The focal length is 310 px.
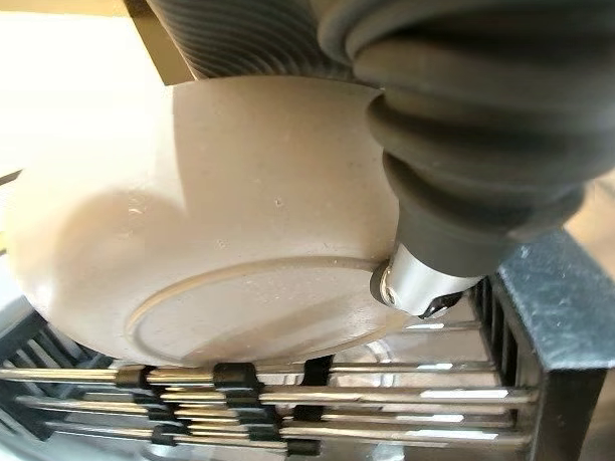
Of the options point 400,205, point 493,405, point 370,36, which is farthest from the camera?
point 493,405

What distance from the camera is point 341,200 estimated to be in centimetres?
8.8

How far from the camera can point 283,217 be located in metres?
0.09

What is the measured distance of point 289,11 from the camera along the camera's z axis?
0.07m

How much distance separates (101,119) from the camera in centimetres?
8.6

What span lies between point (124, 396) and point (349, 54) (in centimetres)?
21.5

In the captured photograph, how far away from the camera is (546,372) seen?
86 millimetres

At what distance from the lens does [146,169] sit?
0.09 m

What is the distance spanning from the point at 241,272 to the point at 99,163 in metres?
0.05

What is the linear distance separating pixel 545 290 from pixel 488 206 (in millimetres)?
63

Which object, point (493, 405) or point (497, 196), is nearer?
point (497, 196)

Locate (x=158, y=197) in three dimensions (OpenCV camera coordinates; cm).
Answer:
(-4.1, -0.9, 8.7)

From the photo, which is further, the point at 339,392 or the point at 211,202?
the point at 339,392

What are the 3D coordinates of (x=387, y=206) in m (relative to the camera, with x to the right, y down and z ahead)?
(0.023, -0.007, 0.090)

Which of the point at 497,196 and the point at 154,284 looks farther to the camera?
the point at 154,284

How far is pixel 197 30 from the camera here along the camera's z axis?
7.7cm

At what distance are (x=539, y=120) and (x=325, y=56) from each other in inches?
2.04

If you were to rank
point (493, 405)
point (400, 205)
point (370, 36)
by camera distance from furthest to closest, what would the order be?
point (493, 405) → point (400, 205) → point (370, 36)

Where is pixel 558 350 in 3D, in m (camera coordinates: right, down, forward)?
(0.072, 0.035, 0.088)

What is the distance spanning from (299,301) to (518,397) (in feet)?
0.27

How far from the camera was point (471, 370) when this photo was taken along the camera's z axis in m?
0.16

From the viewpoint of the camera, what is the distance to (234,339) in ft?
0.45

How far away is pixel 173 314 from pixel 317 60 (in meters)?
0.10
